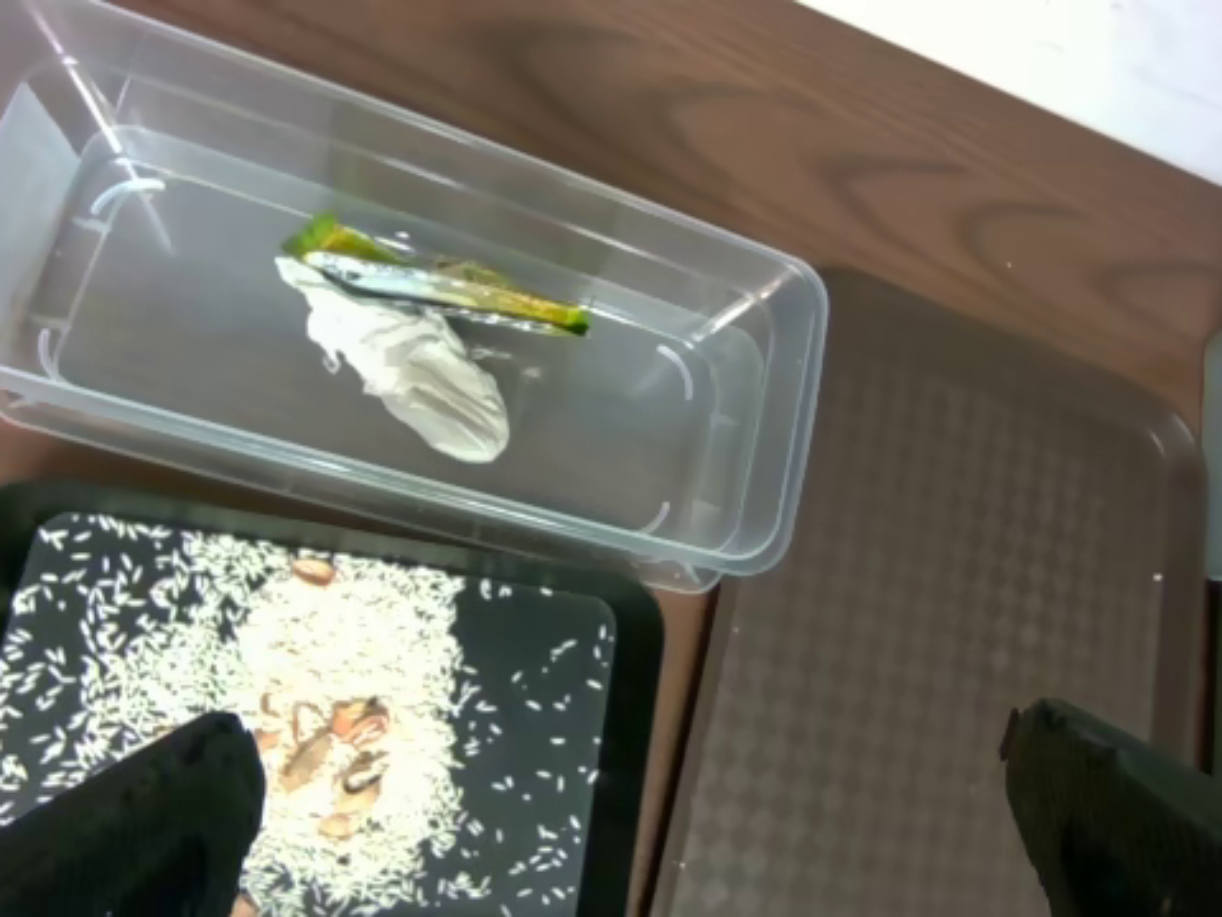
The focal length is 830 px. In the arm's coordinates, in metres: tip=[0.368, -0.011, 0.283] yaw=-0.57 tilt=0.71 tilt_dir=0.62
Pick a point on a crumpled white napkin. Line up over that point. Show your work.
Crumpled white napkin: at (408, 378)
Going straight down, the gripper lands at: (416, 653)
Error right in the picture: about -0.013 m
Error up in the picture: about 0.118 m
Picture right, in the arm's axes = (cos(yaw), sin(yaw)) = (cos(-0.57), sin(-0.57)) = (0.842, -0.540)
Picture up, in the arm's axes = (-sin(yaw), cos(yaw)) = (0.540, 0.842)
Move = error right * picture right + error up * picture up = -0.013 * (0.842, -0.540) + 0.118 * (0.540, 0.842) = (0.053, 0.106) m
Target = tip + move = (0.368, -0.011) + (0.053, 0.106) = (0.421, 0.095) m
Distance to move = sqrt(0.053^2 + 0.106^2) = 0.119 m
Lined up to begin with (within 0.02 m)? 0.119 >= 0.02, so no
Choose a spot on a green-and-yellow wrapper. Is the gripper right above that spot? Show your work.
Green-and-yellow wrapper: at (434, 289)
Going straight down, the gripper lands at: (416, 653)
Error right in the picture: about -0.004 m
Error up in the picture: about 0.155 m
Picture right, in the arm's axes = (cos(yaw), sin(yaw)) = (cos(-0.57), sin(-0.57)) = (0.842, -0.540)
Picture up, in the arm's axes = (-sin(yaw), cos(yaw)) = (0.540, 0.842)
Move = error right * picture right + error up * picture up = -0.004 * (0.842, -0.540) + 0.155 * (0.540, 0.842) = (0.080, 0.133) m
Target = tip + move = (0.368, -0.011) + (0.080, 0.133) = (0.448, 0.122) m
Distance to move = sqrt(0.080^2 + 0.133^2) = 0.155 m
Lined up (within 0.02 m)? 0.155 >= 0.02, so no
